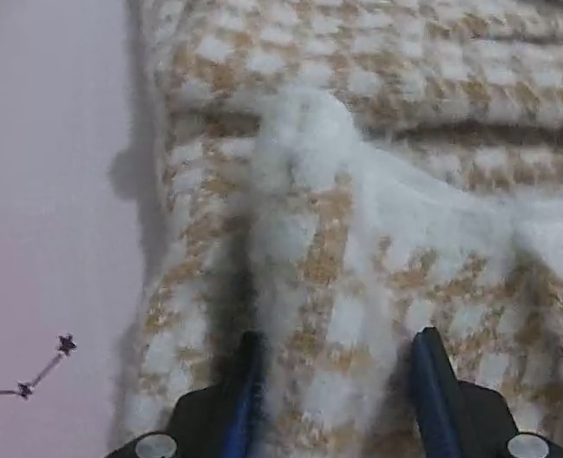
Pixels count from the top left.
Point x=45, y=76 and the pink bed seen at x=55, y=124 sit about 26 mm from each other.
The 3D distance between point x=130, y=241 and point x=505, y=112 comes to 102 mm.
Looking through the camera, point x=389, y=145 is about 123 mm away.
